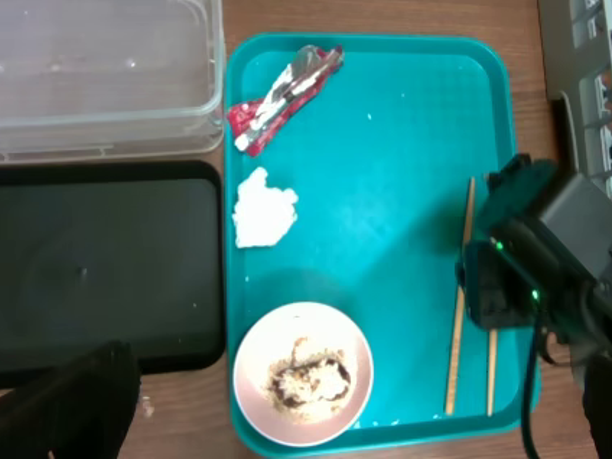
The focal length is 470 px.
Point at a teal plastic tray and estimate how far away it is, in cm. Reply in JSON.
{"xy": [401, 129], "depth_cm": 50.4}
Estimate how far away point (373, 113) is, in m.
0.50
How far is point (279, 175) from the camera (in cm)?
47.5
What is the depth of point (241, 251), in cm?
45.5
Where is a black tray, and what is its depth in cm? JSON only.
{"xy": [62, 256], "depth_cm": 43.1}
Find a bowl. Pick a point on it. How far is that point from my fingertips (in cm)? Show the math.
Where the fingertips would meet: at (358, 366), depth ~ 9.5 cm
Bowl: at (302, 319), depth ~ 43.2 cm
Forward = object depth - fingertip depth = 43.2 - 9.5 = 33.7 cm
Right of the fingertips ~ -5.5 cm
Down from the fingertips ~ 7.6 cm
Distance = sqrt(forward**2 + right**2 + down**2) = sqrt(33.7**2 + (-5.5)**2 + 7.6**2) = 35.0 cm
